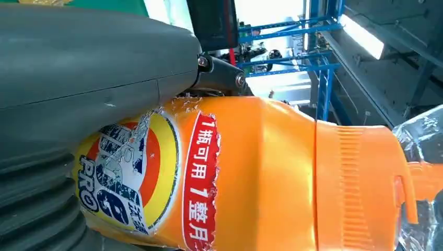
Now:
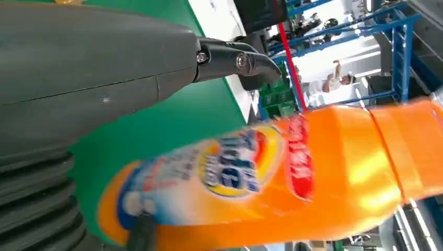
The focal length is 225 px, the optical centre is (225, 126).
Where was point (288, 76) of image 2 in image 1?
hidden
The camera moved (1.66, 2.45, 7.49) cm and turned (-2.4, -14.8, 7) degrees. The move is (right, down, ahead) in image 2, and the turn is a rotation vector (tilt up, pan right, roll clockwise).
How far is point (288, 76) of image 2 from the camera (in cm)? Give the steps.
Match in image 1: hidden, so can't triangulate
Estimated depth: about 269.0 cm
